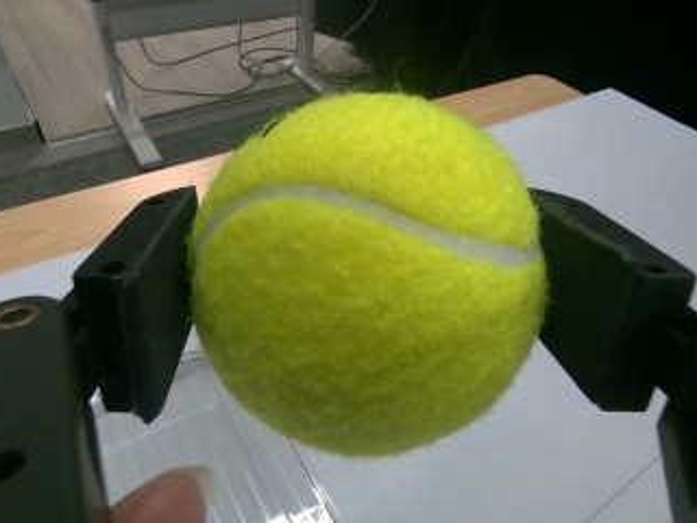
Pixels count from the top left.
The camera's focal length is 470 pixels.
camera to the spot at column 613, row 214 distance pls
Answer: 41.9 centimeters
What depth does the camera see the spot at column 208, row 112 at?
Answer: 178.6 centimeters
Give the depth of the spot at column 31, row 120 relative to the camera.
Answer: 150.8 centimeters
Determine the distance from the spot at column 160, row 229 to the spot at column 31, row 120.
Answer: 180.5 centimeters
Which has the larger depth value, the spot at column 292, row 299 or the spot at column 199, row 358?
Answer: the spot at column 199, row 358
